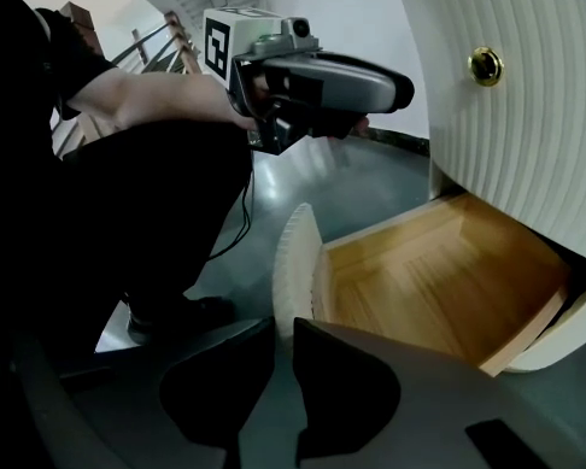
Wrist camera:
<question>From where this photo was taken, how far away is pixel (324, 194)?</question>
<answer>It's about 0.752 m away.</answer>
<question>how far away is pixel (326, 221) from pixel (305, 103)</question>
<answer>0.507 m</answer>
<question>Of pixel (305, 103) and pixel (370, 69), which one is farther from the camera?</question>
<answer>Pixel (305, 103), by depth.</answer>
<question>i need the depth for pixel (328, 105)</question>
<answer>Close to 0.109 m.</answer>
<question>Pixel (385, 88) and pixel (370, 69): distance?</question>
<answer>About 0.016 m.</answer>
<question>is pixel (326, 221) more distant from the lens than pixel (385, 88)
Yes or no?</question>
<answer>Yes.</answer>
